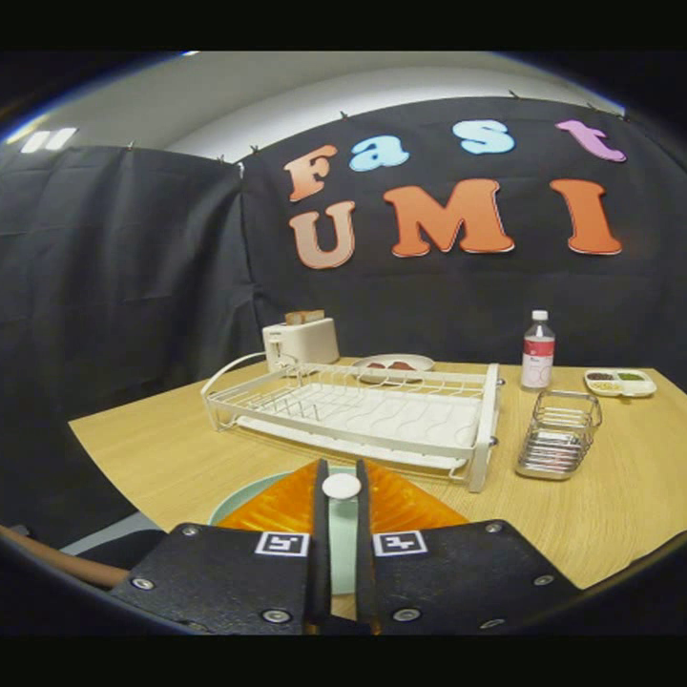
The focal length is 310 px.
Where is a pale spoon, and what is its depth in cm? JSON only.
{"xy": [341, 487], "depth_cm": 11.8}
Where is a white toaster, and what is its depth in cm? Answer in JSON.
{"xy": [301, 341], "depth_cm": 72.3}
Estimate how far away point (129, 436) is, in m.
0.462
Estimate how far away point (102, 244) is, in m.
0.794
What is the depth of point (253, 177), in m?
1.175
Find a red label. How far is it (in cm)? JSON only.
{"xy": [538, 349], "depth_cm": 47.1}
